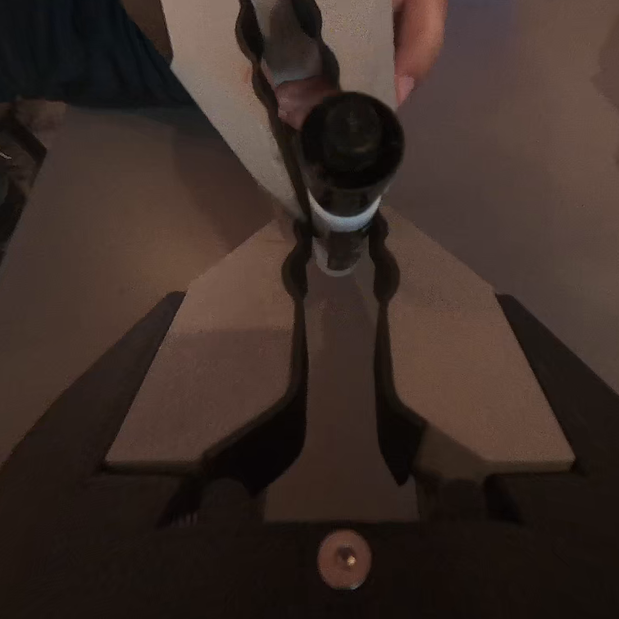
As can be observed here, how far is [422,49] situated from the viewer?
5.91 inches

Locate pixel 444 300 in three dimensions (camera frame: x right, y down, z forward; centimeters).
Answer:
(2.8, -0.2, 9.1)

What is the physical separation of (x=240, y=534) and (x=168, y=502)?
0.01 m

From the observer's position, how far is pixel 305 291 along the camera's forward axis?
0.377 ft

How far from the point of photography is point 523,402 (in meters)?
0.07

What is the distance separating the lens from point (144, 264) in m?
0.24

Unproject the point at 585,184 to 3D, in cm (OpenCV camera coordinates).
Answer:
(13.4, -6.1, 20.3)

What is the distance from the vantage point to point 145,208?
0.856 ft

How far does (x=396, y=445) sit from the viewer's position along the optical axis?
7.7 centimetres

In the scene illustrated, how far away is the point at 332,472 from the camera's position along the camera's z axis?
7.06 inches

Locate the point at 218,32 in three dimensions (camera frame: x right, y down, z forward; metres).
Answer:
(-0.026, -0.082, 0.125)

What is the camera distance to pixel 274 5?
6.13 inches

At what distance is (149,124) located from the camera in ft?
0.97
